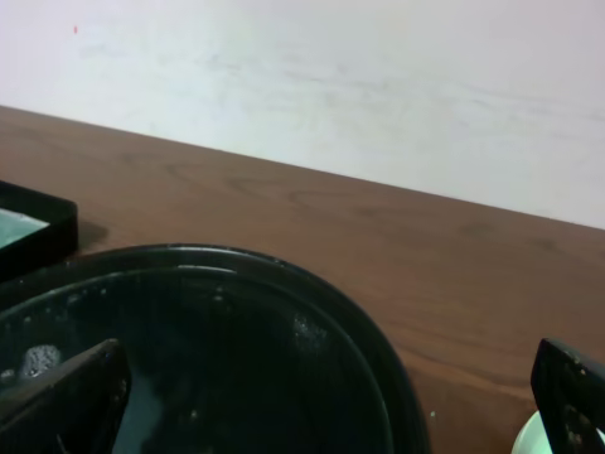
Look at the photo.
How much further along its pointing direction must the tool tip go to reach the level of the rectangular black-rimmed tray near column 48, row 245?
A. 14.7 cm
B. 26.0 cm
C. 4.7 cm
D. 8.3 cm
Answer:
B
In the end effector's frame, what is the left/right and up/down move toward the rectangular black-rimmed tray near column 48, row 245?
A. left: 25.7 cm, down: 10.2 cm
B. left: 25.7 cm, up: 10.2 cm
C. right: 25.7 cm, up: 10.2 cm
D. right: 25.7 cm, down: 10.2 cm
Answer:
A
